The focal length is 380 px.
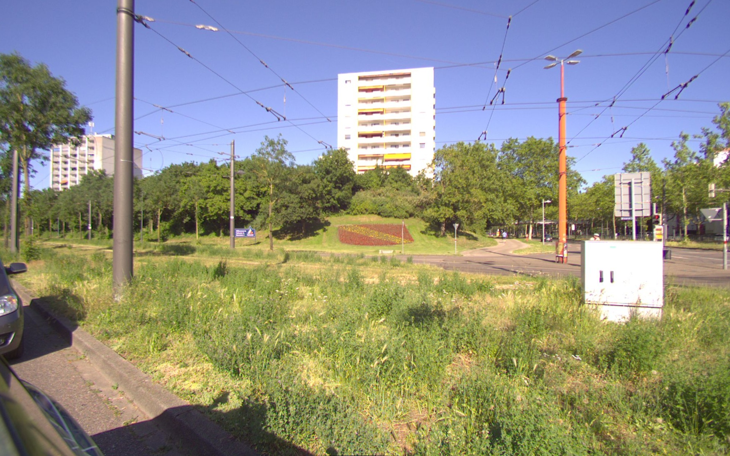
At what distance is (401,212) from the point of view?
52.9 meters

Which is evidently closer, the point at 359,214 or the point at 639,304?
the point at 639,304

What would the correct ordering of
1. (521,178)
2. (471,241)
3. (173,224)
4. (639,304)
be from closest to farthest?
(639,304) < (471,241) < (173,224) < (521,178)

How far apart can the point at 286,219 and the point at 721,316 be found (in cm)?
3962

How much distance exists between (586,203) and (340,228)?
5448 cm

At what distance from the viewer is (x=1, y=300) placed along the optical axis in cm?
441

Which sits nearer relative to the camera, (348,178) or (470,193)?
(470,193)

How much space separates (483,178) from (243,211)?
4386 centimetres

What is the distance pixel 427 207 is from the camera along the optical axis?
53467mm

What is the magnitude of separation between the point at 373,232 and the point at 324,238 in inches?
243

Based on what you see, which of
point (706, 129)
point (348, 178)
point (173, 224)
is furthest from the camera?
point (173, 224)

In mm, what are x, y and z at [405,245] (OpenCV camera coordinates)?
(5193, 2034, 43067)

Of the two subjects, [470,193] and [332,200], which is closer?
[470,193]

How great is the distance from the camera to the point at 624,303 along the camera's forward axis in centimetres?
643

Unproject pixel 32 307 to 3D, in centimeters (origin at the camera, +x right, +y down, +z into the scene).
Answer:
(-649, 156, 753)

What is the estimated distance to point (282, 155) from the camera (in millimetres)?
25780

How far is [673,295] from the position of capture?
21.2 feet

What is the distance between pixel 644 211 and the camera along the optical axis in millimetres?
28757

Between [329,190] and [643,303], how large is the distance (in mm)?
46348

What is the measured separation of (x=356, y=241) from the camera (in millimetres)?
44460

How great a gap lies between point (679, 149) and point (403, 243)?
34.4 m

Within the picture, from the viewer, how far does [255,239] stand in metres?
51.4

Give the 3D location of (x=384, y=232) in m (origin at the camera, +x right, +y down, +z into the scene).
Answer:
(3.22, 0.69, 48.14)
